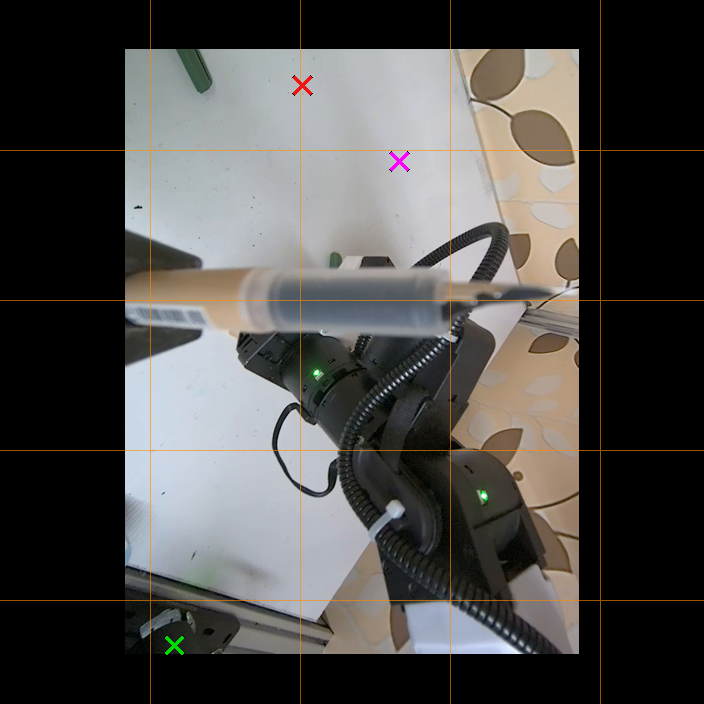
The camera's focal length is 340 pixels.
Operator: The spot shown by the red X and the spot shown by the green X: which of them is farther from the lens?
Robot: The spot shown by the green X.
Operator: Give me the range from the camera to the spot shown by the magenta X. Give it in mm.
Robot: 431 mm.
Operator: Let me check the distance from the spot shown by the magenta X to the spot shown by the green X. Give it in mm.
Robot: 583 mm.
